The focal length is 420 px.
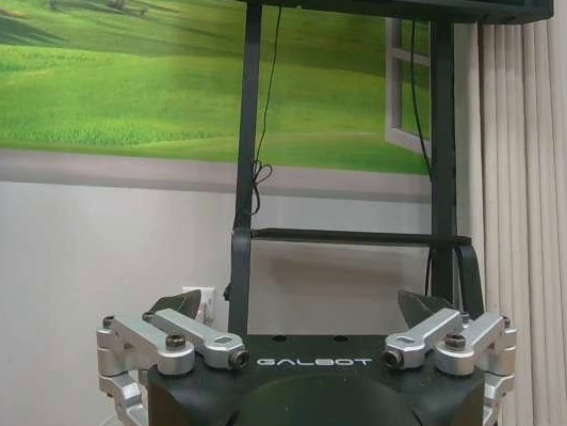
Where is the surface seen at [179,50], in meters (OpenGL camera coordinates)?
(-0.291, 0.453, -1.148)

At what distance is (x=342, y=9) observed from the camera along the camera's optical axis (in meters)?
1.022

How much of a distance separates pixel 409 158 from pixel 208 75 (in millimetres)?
628

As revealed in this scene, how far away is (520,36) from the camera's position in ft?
3.786

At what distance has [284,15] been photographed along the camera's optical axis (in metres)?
1.197

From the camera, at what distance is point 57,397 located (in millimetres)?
1044

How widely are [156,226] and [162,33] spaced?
1.768 ft

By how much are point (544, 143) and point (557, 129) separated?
6.1 centimetres

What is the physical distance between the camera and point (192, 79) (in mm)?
1148

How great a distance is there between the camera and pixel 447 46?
1.105m

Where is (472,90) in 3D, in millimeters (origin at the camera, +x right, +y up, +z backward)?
(513, 334, -1124)

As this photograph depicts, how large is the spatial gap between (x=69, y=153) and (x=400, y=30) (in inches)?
39.92

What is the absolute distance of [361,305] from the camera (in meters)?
1.174

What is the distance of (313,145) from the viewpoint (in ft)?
3.885

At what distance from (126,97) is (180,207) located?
13.17 inches

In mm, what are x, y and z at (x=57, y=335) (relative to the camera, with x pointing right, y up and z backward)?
(-576, -312, -1054)

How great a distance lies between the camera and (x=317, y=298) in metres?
1.158

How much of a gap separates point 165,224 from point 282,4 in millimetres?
637
